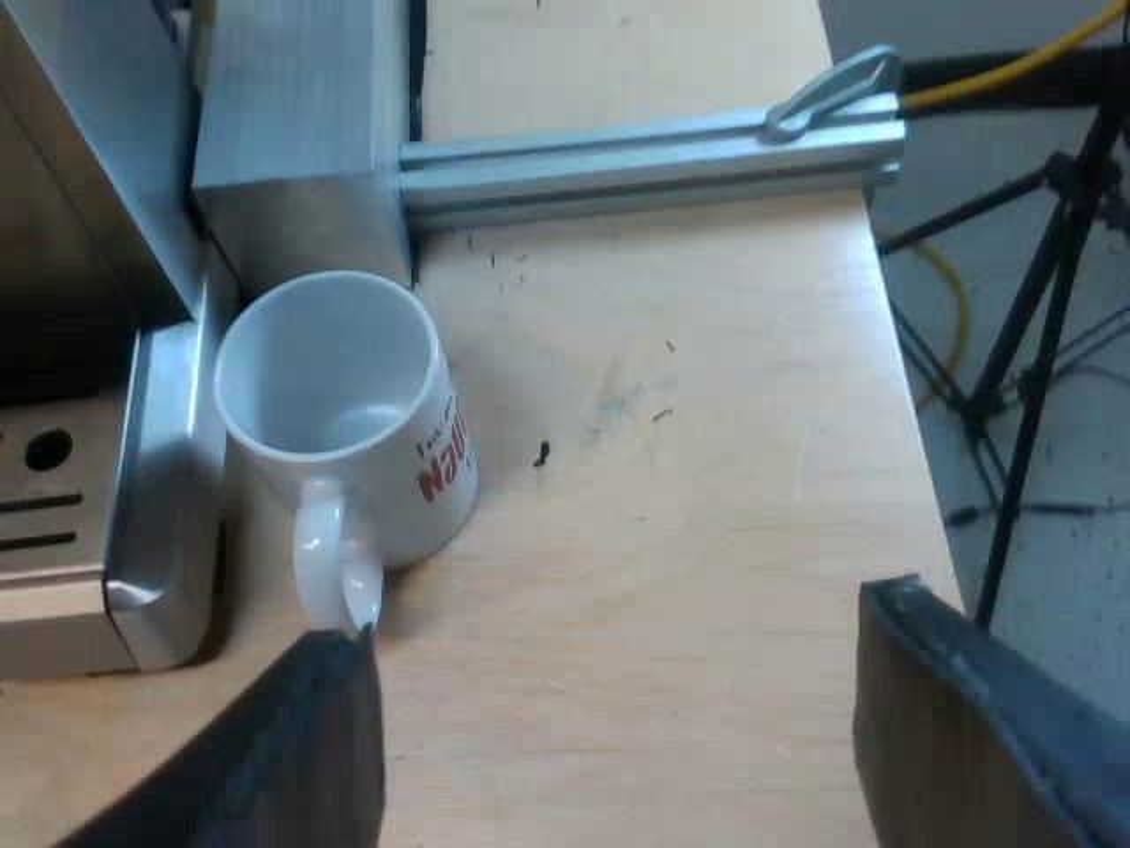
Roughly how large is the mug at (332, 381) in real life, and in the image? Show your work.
Real span ≈ 12.1 cm
Endpoints: (290, 281), (410, 563)
Span in pixels = √((410 − 290)² + (563 − 281)²) = 306 px
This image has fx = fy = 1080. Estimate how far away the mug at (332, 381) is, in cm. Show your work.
Depth = focal length × real span / span in pixels = 1080 × 12.1 / 306 = 42.7 cm
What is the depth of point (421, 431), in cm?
38.2
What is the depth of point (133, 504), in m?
0.407
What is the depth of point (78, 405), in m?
0.427
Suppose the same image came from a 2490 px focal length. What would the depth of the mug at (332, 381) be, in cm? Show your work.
Depth = focal length × real span / span in pixels = 2490 × 12.1 / 306 = 98.5 cm
